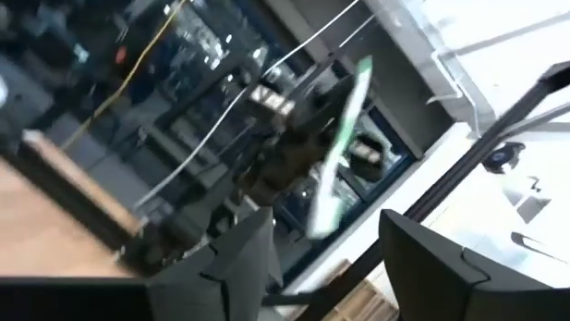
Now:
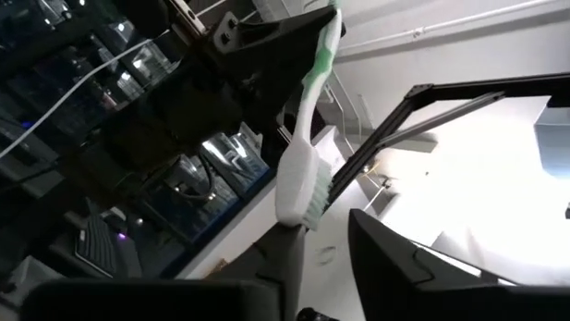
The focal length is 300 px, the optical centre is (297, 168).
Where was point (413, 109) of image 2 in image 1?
[550, 91]
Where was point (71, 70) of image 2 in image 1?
[223, 95]
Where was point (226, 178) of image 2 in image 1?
[350, 182]
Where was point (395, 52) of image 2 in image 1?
[542, 27]
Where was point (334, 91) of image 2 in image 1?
[464, 84]
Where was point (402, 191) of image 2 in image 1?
[561, 196]
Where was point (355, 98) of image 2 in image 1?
[489, 89]
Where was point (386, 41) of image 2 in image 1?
[528, 17]
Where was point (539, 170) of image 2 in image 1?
out of view
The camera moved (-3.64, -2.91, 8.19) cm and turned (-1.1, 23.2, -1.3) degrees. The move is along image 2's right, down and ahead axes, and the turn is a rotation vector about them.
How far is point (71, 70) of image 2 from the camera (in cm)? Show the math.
Same point in image 1: (223, 95)
Lens distortion: small
Without the rotation = (223, 95) rotated by (1.1, -23.2, 1.3) degrees = (72, 69)
Shift in x = 72 − 71 = 1 px, too small to triangulate
Estimated depth ≈ 268.7 cm
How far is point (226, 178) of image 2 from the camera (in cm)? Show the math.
Same point in image 1: (350, 182)
Lens distortion: small
Without the rotation = (350, 182) rotated by (1.1, -23.2, 1.3) degrees = (226, 176)
Shift in y = 176 − 178 = -2 px, too small to triangulate
Estimated depth ≈ 350.4 cm
